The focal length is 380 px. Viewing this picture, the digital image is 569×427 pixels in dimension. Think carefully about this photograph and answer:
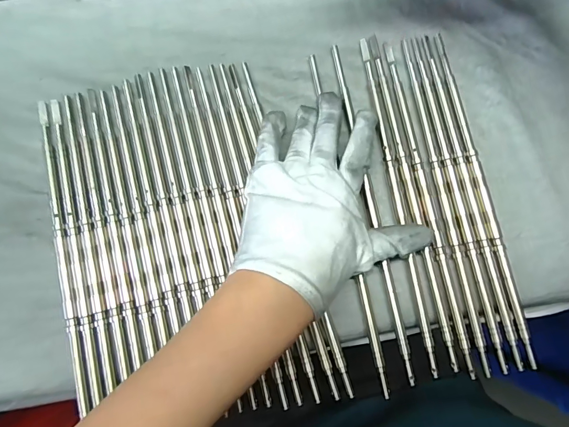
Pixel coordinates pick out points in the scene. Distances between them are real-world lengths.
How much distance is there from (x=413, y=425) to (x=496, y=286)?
11.4 cm

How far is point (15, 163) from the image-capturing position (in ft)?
1.001

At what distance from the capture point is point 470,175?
287 millimetres

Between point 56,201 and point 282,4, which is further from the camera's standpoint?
point 282,4

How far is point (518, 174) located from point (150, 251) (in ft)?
0.935

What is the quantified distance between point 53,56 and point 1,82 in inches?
1.73

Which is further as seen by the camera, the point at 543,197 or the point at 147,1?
the point at 147,1

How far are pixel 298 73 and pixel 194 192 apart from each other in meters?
0.129

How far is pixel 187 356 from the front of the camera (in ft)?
0.650

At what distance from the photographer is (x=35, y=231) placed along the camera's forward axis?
0.295 meters

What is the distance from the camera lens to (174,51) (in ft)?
1.045

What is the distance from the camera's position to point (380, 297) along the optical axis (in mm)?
280

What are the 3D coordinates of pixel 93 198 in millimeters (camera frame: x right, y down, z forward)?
(-143, -12, 293)

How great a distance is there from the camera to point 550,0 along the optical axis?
0.309 m

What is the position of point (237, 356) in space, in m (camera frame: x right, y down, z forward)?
(-0.024, 0.073, 0.196)

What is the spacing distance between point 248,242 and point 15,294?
185mm

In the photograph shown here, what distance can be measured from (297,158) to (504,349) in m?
0.199

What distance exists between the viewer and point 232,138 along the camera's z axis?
11.78 inches

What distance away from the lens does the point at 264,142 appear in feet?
0.911

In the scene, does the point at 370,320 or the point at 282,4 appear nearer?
the point at 370,320

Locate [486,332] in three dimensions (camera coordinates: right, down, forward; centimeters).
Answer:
(14.5, 8.5, 26.7)
